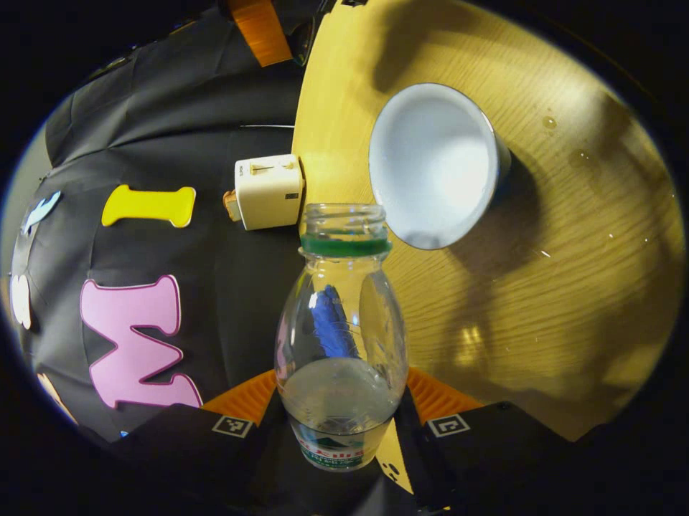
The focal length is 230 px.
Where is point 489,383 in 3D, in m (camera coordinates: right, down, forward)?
(0.111, 0.107, 0.123)

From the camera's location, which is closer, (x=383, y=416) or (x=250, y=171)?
(x=383, y=416)

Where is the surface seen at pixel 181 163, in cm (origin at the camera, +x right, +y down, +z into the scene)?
(-44.0, -29.5, 45.9)

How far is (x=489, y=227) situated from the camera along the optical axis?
4.61 inches

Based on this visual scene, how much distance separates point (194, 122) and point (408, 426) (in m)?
0.80

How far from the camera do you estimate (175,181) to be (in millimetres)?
460

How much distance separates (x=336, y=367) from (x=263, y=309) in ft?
1.46

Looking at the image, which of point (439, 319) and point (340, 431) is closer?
point (340, 431)

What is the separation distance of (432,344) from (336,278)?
0.530ft

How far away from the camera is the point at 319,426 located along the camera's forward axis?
0.07 meters

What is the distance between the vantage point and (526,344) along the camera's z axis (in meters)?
0.10

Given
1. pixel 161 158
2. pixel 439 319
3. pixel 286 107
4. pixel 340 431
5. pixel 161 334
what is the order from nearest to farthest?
pixel 340 431
pixel 439 319
pixel 161 334
pixel 161 158
pixel 286 107

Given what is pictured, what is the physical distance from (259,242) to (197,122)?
471 millimetres

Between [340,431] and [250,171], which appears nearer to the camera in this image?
[340,431]

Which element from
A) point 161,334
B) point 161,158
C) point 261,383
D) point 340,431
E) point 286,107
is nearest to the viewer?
point 340,431

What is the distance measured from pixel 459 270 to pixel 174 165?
68.9cm

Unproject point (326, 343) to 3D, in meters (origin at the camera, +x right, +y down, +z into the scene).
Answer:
(-0.007, 0.036, 0.079)

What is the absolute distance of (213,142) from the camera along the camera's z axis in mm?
491

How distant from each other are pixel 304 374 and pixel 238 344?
1.364 ft

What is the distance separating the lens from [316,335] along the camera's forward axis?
0.261 ft

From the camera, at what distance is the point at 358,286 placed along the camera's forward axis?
0.08 meters

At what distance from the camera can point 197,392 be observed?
0.31 metres

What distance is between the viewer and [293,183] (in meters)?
0.47
